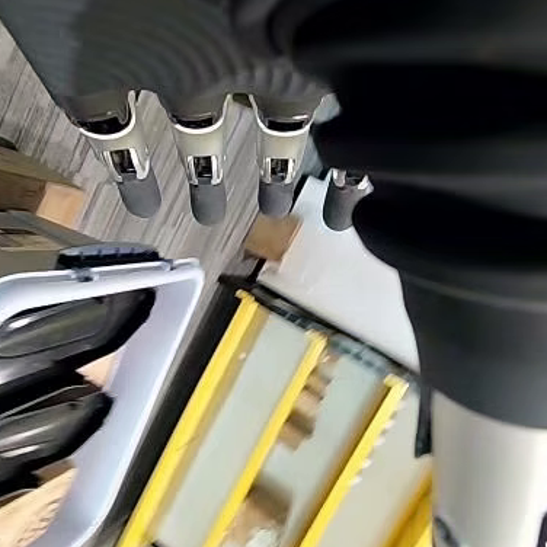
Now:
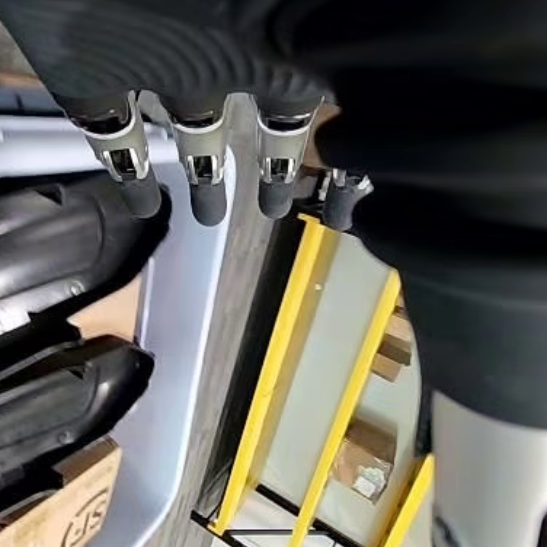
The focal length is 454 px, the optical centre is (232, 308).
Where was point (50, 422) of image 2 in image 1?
[39, 433]
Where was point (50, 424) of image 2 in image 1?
[39, 435]
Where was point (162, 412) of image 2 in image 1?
[115, 442]
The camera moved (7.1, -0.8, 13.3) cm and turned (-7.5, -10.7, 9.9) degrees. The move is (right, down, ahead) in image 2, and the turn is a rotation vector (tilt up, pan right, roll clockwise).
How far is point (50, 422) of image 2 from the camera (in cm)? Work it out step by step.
Match in image 1: (39, 433)
Lens distortion: small
Corrected for the turn = (39, 433) rotated by (7.5, 10.7, -9.9) degrees = (153, 388)
Shift in x = 153 - 50 = 103 px
Pixels from centre = 153 - 232 = -79 px
Depth = (focal length * move right - pixels from centre * move ahead) / shift = (454 * 7.1 - (-79) * 13.3) / 103 = (3223.4 - (-1050.7)) / 103 = 4274.1 / 103 = 41.5 cm
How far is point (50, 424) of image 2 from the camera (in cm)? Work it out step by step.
Match in image 1: (39, 435)
Lens distortion: small
Corrected for the turn = (39, 435) rotated by (7.5, 10.7, -9.9) degrees = (154, 389)
Shift in x = 154 - 50 = 104 px
Pixels from centre = 154 - 232 = -78 px
Depth = (focal length * move right - pixels from centre * move ahead) / shift = (454 * 7.1 - (-78) * 13.3) / 104 = (3223.4 - (-1037.4)) / 104 = 4260.8 / 104 = 41.0 cm
